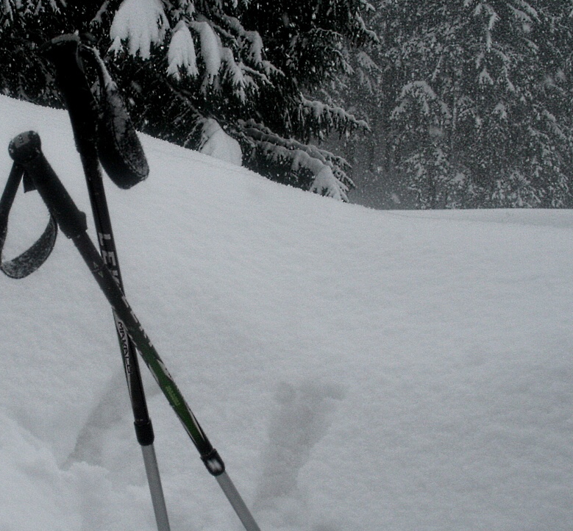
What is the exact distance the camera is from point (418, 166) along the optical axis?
20053 millimetres

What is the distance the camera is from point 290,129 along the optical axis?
353 inches

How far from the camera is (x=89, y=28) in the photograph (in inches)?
278

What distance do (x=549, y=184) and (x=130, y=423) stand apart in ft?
64.2

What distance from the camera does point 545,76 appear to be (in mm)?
19457

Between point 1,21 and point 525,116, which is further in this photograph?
point 525,116

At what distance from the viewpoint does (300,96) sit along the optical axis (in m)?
8.91

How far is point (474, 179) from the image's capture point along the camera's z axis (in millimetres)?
19091

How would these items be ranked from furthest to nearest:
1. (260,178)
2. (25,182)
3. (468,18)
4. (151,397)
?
(468,18) → (260,178) → (151,397) → (25,182)

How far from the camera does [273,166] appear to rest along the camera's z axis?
8302 millimetres

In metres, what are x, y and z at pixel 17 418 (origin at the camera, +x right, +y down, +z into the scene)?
(-0.84, 0.48, 1.70)

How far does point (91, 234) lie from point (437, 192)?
60.9 ft

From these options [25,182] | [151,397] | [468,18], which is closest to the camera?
[25,182]

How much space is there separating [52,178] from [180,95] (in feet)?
21.2

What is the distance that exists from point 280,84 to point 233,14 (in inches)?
47.4

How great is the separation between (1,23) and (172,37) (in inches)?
75.6

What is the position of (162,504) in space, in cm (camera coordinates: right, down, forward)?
(-32, 61, 140)

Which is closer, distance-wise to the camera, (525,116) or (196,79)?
(196,79)

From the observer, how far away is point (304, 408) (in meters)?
1.89

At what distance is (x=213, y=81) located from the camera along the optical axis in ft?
21.4

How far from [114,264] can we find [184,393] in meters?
0.70

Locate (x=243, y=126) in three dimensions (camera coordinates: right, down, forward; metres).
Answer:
(-0.66, -2.15, 8.42)

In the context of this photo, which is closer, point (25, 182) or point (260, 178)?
point (25, 182)
